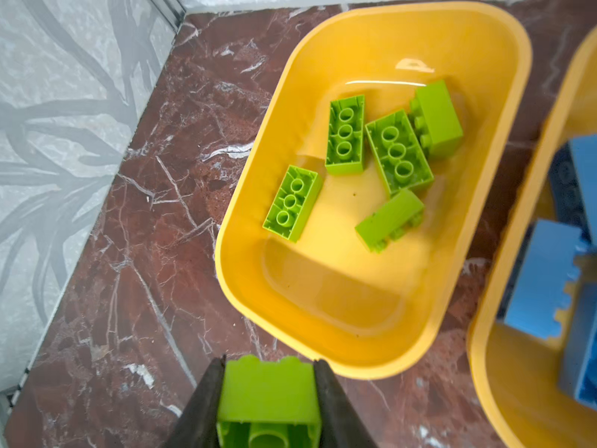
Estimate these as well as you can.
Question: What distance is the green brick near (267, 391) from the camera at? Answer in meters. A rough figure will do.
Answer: 0.07 meters from the camera.

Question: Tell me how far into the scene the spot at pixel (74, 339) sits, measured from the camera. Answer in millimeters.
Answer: It's 330 millimeters away.

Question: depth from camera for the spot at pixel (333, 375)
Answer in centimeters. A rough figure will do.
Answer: I'd say 8 centimeters.

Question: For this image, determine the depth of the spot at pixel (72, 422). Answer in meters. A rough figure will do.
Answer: Somewhere near 0.30 meters.

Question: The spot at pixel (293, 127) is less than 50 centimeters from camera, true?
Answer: Yes

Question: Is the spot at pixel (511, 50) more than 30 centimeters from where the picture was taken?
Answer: No

